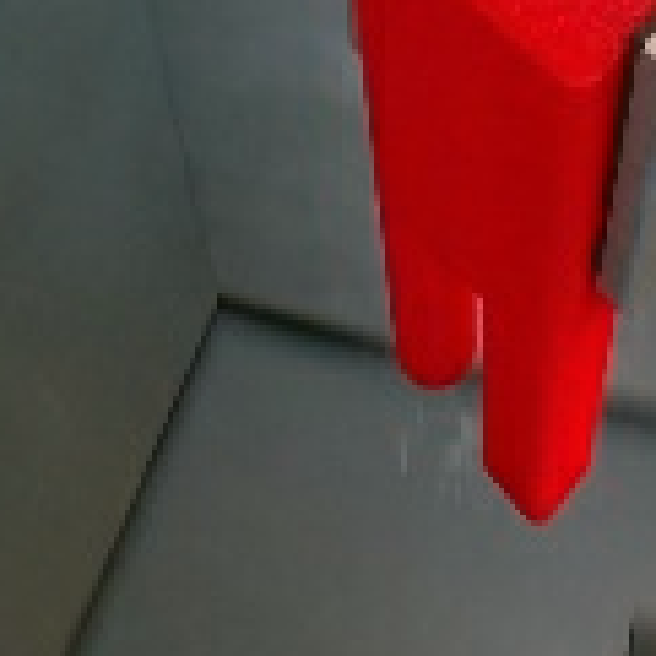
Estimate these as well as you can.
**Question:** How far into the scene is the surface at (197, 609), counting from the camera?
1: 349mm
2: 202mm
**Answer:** 1

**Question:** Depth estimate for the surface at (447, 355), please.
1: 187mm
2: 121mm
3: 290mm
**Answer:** 1

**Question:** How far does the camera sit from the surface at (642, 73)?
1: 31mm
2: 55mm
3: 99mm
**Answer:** 3

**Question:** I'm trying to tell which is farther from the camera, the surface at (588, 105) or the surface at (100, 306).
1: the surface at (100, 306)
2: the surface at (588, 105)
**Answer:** 1

